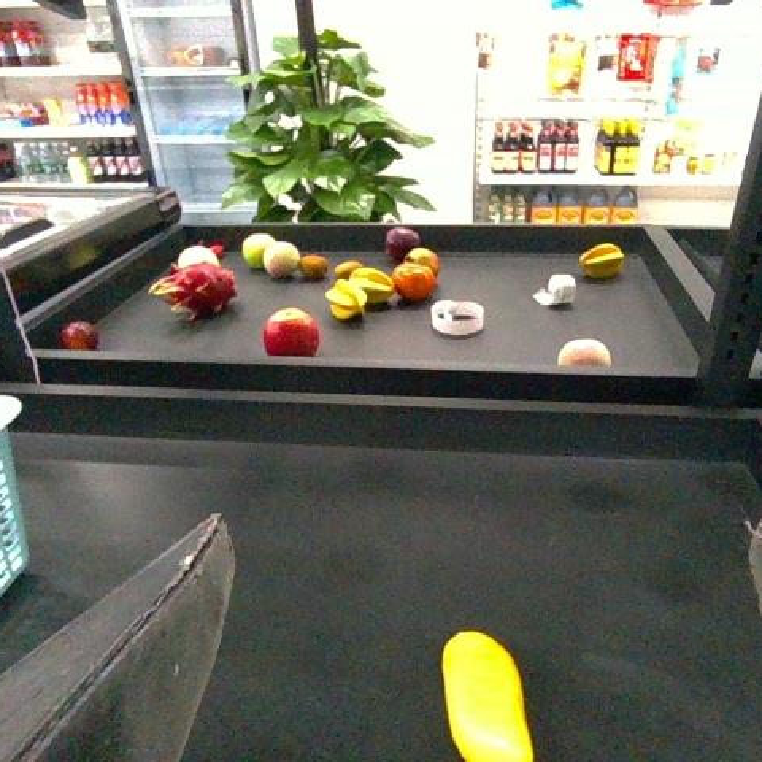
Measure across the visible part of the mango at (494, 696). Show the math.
Real size: about 6.3 cm
Opposite edges: (444, 705), (523, 692)
Apparent size = sqrt((523 - 444)^2 + (705 - 692)^2) = 80 px
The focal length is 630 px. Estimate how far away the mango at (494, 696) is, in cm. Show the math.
Distance from the camera = focal length * real size / apparent size = 630 * 6.3 / 80 = 49.6 cm
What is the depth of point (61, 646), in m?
0.068
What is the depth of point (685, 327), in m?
1.146
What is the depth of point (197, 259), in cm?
139.0
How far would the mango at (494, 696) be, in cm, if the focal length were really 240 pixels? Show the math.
Distance from the camera = focal length * real size / apparent size = 240 * 6.3 / 80 = 18.9 cm
